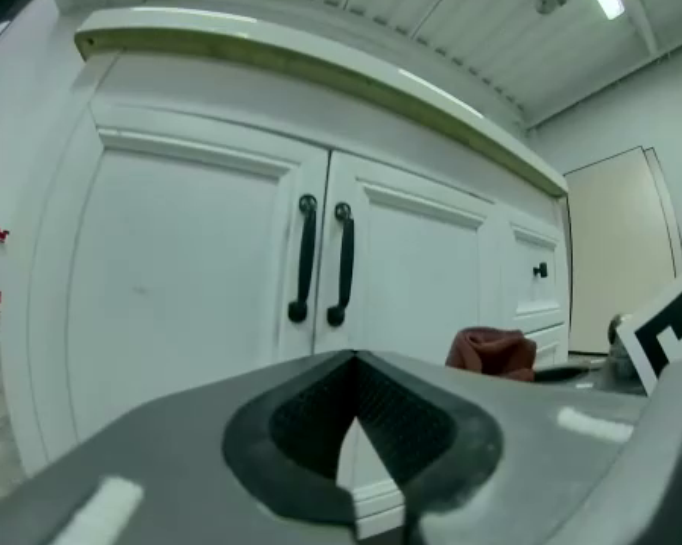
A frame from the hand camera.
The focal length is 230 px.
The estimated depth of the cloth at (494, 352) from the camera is 6.0 inches.
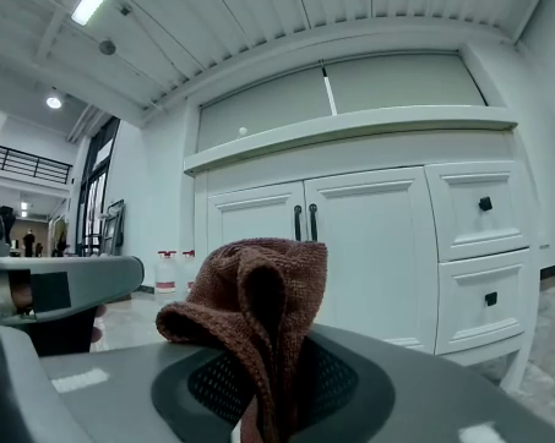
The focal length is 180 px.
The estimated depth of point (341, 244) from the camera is 15.9 inches.
